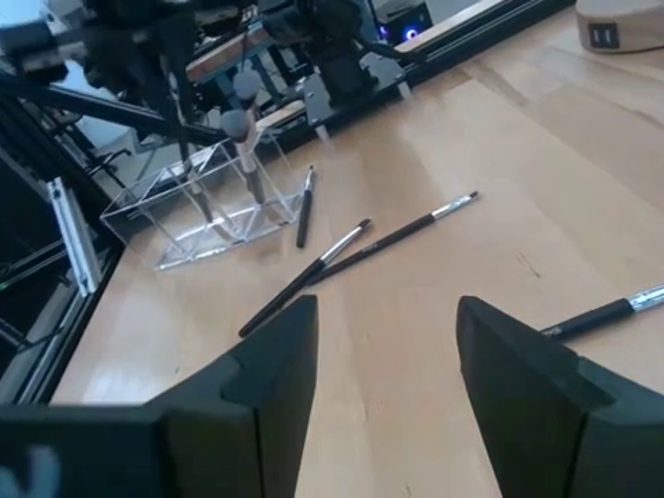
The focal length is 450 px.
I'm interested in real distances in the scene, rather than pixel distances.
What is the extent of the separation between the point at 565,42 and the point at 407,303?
0.34m

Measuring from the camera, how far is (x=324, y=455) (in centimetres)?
22.9

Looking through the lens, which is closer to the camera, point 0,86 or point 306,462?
point 306,462

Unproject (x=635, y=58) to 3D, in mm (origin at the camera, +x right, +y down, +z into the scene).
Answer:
(248, -155, 359)

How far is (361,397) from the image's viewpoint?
245 mm

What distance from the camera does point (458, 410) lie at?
0.21 m

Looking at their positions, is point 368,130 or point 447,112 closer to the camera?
point 447,112

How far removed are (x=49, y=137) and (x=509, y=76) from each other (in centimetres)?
51.8

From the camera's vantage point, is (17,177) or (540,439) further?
(17,177)

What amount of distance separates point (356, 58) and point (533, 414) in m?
0.52

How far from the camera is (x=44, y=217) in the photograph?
3063 millimetres

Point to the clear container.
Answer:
(190, 220)

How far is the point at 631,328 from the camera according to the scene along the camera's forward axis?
200mm

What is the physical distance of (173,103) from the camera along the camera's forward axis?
1.179ft

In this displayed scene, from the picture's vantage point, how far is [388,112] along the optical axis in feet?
1.69

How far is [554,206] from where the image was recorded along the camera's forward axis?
0.28m

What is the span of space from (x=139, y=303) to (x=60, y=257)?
24.0cm

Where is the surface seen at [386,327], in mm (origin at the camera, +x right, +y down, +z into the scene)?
(34, 48, 275)
